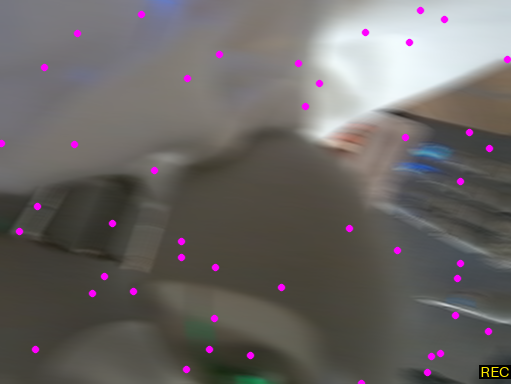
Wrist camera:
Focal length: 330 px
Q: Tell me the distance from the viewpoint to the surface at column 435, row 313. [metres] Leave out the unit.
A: 2.01
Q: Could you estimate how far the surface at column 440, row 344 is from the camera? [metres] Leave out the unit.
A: 1.98
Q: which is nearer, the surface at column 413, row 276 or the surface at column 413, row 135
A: surface at column 413, row 135
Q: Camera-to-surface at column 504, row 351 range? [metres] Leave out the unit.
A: 1.85
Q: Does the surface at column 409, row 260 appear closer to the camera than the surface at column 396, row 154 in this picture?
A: no
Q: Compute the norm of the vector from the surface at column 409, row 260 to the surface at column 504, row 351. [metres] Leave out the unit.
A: 0.46
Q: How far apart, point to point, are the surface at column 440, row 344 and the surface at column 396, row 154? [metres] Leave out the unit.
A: 1.34
